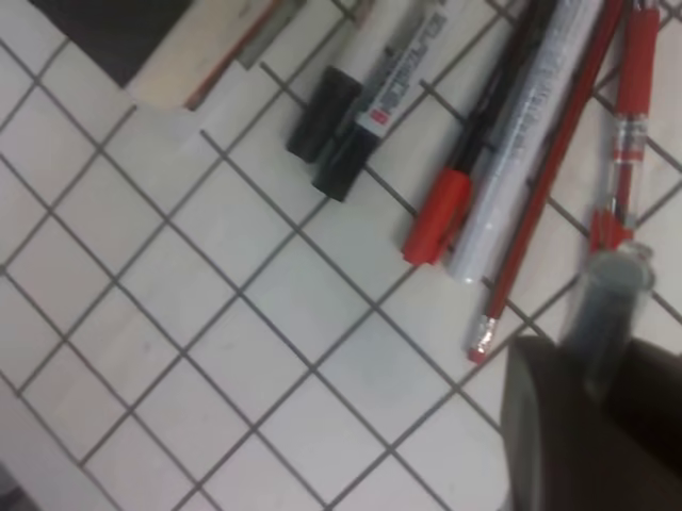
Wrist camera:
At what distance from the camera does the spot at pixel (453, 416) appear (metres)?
about 0.367 meters
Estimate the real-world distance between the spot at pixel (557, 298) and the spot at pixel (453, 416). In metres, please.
about 0.087 meters
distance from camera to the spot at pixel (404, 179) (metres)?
about 0.366 meters
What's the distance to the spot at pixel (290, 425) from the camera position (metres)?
about 0.390 meters
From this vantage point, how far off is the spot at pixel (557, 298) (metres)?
about 0.349 meters
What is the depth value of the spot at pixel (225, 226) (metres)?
about 0.393 meters
